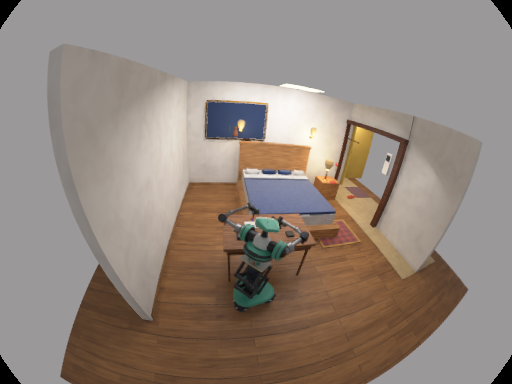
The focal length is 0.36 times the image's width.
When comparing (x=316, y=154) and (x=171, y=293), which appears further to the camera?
(x=316, y=154)

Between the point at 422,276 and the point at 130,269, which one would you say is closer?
the point at 130,269

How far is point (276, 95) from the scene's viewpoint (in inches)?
166.28

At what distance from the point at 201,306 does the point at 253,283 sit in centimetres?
97.0

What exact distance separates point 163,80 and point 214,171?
9.974ft

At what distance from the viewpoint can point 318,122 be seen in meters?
4.724

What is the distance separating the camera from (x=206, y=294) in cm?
222.7

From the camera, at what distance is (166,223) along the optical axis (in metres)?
2.867

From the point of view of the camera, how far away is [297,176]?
15.338 feet

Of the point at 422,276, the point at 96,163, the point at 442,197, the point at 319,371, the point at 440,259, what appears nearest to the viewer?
the point at 96,163

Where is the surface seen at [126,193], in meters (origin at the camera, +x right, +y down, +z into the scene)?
(-1.297, 0.015, 1.516)

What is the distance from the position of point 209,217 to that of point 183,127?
7.233 feet

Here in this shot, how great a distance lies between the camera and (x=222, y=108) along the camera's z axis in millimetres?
4154

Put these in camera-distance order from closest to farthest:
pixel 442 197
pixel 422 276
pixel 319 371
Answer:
pixel 319 371 → pixel 442 197 → pixel 422 276

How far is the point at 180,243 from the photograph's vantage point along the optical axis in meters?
3.035

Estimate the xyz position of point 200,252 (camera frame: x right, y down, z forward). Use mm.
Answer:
(-951, 1037, 2923)

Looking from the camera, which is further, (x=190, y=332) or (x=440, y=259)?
(x=440, y=259)

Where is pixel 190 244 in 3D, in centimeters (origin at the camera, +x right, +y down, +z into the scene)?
(-117.7, 94.3, 305.3)

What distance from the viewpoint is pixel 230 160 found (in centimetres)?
490.7

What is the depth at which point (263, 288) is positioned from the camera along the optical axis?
7.089 ft

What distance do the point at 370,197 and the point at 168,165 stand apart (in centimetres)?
597.9

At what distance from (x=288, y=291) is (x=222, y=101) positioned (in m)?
4.248

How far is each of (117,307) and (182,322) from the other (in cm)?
100.8
